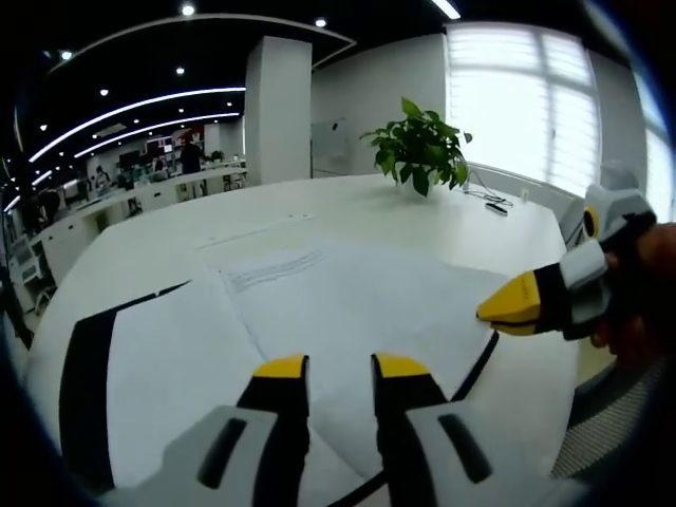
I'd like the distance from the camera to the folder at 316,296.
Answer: It's 241mm away.
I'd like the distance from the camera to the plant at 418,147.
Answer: It's 654mm away.
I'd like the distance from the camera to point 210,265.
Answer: It's 312mm away.
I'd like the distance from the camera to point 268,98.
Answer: It's 2117mm away.
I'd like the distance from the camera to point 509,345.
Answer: It's 171mm away.
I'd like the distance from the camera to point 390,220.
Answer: It's 516mm away.
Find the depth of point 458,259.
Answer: The depth is 347mm.
